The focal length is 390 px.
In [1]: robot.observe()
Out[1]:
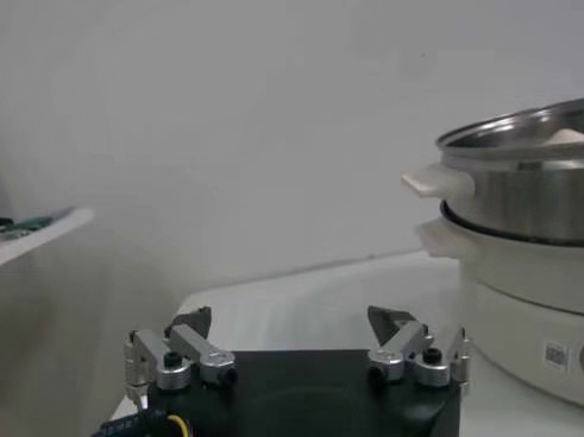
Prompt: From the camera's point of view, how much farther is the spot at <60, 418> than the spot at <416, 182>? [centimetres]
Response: 47.7 cm

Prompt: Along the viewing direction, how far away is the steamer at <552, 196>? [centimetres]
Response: 28.0 cm

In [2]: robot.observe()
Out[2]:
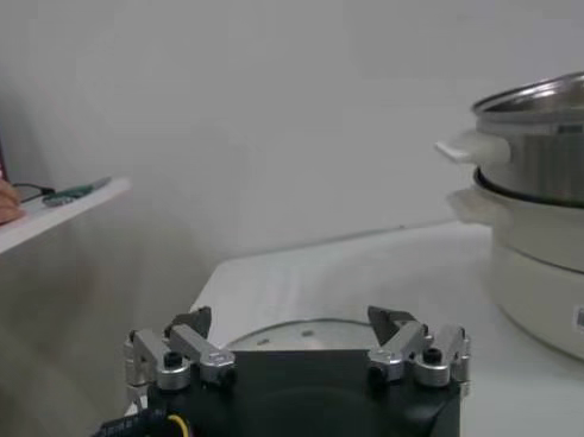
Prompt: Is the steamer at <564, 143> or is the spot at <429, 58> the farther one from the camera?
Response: The spot at <429, 58>

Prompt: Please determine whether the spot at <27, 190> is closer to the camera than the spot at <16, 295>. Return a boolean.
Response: True

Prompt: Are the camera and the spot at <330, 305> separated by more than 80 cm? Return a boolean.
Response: False

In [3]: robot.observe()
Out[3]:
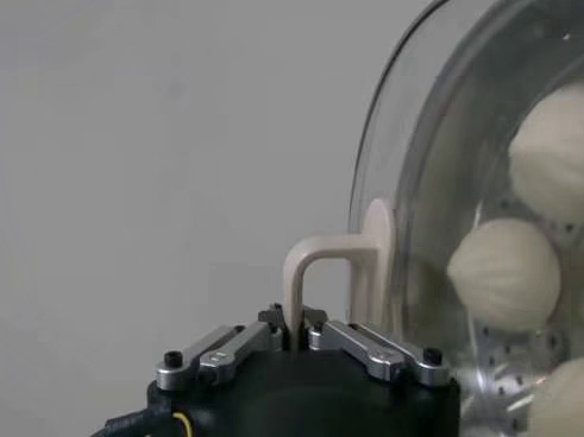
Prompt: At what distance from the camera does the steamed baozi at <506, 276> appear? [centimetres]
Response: 25.2 cm

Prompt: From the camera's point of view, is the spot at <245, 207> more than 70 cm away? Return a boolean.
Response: False

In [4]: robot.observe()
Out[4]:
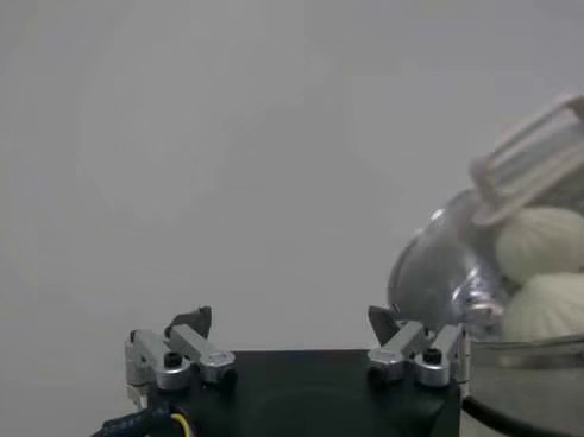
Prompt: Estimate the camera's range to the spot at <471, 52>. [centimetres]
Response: 56.2 cm

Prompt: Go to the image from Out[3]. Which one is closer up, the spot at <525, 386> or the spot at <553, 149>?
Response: The spot at <553, 149>

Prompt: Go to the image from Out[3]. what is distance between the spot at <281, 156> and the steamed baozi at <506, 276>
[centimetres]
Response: 30.5 cm

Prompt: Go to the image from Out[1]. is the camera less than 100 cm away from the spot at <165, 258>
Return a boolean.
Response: True

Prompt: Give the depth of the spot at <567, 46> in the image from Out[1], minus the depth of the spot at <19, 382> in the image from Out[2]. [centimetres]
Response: -35.2 cm

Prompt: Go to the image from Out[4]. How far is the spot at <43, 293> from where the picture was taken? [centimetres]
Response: 57.2 cm

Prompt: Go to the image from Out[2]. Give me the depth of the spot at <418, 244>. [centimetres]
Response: 64.8 cm

